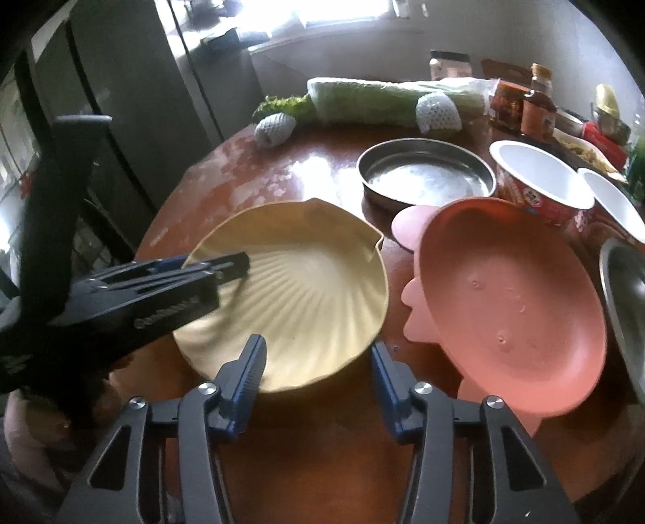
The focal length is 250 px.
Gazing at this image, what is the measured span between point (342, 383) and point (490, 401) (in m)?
0.08

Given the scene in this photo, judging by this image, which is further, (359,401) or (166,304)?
(359,401)

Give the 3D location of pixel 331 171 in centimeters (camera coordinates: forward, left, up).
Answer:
(26.8, -1.5, 11.9)

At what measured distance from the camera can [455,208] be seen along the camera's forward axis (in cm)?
15.4

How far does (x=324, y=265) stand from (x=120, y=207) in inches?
55.27

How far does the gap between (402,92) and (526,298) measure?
0.31 m

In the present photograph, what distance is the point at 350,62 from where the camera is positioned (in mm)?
912

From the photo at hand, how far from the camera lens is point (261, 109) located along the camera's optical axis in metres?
0.36

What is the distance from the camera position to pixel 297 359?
0.411ft

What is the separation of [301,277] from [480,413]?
5.31 inches

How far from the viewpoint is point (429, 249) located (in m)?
0.14

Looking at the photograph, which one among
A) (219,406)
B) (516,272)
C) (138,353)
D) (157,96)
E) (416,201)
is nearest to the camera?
(219,406)

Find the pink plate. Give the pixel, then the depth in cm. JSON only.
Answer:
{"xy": [512, 306], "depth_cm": 12.3}

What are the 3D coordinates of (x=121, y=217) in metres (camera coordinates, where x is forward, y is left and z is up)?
(1.063, 1.115, 0.329)

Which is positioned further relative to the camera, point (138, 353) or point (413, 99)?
point (413, 99)

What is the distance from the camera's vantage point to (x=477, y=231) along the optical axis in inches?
6.03

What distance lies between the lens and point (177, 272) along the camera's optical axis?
0.11 metres

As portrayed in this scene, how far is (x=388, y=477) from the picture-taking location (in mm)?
89
